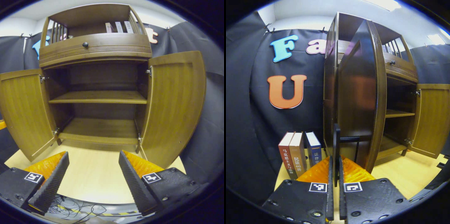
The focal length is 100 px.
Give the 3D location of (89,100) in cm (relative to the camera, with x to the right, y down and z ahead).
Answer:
(-9.8, -5.9, 43.5)

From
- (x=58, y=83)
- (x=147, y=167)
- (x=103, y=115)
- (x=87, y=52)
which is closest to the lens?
(x=147, y=167)

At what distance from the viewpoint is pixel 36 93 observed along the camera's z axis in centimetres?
35.6

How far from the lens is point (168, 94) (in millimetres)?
266

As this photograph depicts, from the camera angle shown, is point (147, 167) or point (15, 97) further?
point (15, 97)

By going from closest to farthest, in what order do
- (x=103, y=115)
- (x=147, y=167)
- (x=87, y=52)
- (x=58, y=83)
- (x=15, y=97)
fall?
1. (x=147, y=167)
2. (x=15, y=97)
3. (x=87, y=52)
4. (x=58, y=83)
5. (x=103, y=115)

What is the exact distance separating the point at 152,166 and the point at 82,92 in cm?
59.5

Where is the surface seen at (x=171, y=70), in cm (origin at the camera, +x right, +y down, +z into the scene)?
(17.9, -13.3, 22.4)

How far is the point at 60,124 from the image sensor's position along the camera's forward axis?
581 mm

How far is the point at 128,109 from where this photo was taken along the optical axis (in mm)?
748

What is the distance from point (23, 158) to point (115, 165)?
618 millimetres

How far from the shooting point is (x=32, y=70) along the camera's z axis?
0.303m

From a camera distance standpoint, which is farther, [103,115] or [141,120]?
[103,115]

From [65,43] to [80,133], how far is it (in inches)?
23.42

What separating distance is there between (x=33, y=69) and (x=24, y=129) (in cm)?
32.0

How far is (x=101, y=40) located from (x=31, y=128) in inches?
21.87

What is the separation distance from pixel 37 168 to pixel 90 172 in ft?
1.557

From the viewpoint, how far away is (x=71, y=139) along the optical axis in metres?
0.539

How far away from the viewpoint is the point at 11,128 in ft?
0.740

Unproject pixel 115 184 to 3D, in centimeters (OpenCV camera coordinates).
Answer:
(4.3, 41.4, 37.5)

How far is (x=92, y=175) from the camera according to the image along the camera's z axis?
0.420 meters

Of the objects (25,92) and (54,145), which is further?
(54,145)

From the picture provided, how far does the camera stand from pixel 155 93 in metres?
0.353
